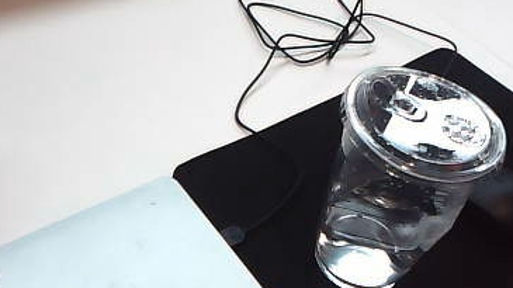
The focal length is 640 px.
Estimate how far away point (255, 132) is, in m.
0.552
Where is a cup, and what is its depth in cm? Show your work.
Position in the image: (420, 138)
Endpoints: (333, 171), (467, 196)
Size in the image = √((467 - 333)² + (196 - 171)²) = 136 px
True size ≈ 7.9 cm
Depth = focal length · true size / size in the image = 640 · 7.9 / 136 = 37.2 cm
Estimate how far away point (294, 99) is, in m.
0.597
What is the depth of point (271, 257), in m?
0.457
